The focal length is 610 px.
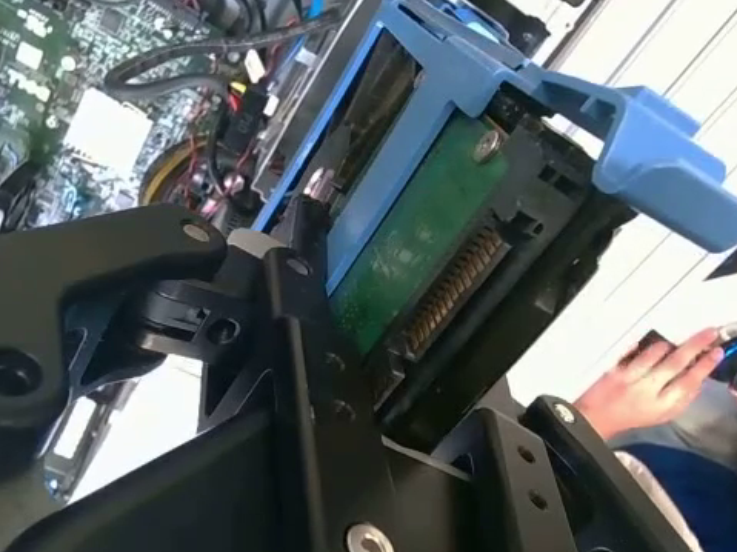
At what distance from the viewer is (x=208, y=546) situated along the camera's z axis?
0.064 meters

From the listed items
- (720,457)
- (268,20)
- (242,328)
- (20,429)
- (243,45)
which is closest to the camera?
(20,429)

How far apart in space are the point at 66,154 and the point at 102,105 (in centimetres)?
4.5

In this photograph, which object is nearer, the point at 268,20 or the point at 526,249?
the point at 526,249

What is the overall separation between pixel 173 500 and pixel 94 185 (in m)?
0.387

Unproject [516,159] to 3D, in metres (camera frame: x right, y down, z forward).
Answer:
(0.023, -0.019, 0.098)

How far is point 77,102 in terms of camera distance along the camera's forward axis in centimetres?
37.6

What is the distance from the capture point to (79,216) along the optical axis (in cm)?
41.0

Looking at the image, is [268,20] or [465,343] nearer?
[465,343]

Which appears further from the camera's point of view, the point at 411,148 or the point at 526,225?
the point at 411,148

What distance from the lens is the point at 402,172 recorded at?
4.84 inches

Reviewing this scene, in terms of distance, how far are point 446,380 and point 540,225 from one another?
1.20 inches

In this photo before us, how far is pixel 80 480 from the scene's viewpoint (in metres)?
0.430

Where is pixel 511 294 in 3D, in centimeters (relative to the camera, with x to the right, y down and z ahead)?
(2.2, 0.3, 9.8)

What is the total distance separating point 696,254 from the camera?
0.487m

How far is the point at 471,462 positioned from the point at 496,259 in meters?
0.034

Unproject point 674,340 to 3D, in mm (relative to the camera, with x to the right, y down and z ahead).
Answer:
(319, 67, 653)

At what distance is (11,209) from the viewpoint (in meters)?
0.363

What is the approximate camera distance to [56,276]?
0.260 ft

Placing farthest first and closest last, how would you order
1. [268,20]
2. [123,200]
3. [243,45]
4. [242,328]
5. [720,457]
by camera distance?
1. [720,457]
2. [123,200]
3. [268,20]
4. [243,45]
5. [242,328]

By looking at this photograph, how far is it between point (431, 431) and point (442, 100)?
0.064 m

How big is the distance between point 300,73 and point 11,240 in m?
0.245

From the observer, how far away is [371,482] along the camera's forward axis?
7.5 centimetres
